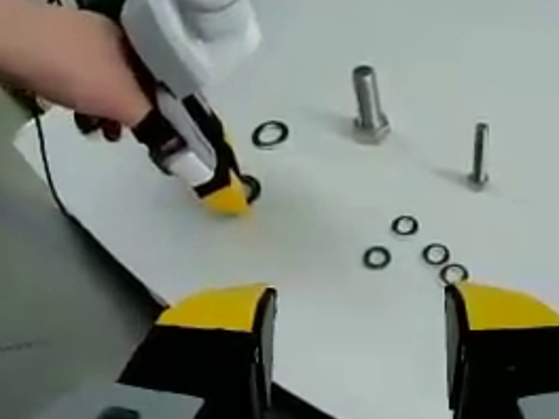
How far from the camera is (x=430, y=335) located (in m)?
0.26

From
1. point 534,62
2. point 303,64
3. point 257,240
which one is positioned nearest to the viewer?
point 257,240

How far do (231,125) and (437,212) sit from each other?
21.9cm

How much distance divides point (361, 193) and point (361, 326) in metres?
0.11

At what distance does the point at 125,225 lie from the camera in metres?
0.39

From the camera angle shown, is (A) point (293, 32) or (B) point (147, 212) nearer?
(B) point (147, 212)

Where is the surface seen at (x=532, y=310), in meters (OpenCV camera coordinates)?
(0.059, 0.028, 0.095)

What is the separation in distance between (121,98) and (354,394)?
221 mm

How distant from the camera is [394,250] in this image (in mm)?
307

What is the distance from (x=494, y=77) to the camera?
381 millimetres

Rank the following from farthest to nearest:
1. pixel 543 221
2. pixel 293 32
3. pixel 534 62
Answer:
pixel 293 32 > pixel 534 62 > pixel 543 221

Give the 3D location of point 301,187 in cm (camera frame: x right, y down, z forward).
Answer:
(1.8, -1.8, 36.4)

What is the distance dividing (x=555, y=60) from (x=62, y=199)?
528 millimetres

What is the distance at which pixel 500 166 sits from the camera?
321 millimetres

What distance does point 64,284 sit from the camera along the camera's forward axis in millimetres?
383

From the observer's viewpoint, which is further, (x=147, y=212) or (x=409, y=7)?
(x=409, y=7)

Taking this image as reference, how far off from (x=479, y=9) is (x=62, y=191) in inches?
20.62

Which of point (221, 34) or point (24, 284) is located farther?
point (24, 284)

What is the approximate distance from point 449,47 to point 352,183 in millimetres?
205

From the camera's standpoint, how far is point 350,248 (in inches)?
12.50

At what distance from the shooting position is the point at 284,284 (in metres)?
0.31

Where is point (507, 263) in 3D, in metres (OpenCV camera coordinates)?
(0.149, 0.043, 0.274)

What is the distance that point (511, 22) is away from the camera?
42.7 cm
